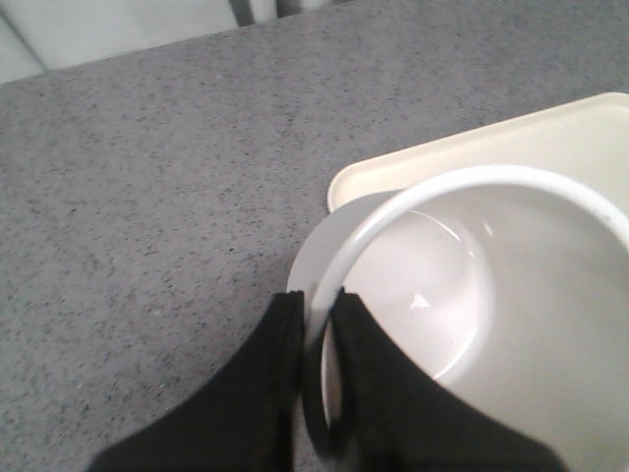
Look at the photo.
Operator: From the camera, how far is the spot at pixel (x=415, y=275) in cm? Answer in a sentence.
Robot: Its depth is about 18.8 cm.
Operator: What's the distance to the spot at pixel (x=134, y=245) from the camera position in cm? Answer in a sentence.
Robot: It's about 39.2 cm away.
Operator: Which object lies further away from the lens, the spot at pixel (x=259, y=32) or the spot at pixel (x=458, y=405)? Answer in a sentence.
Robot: I'd go with the spot at pixel (x=259, y=32).
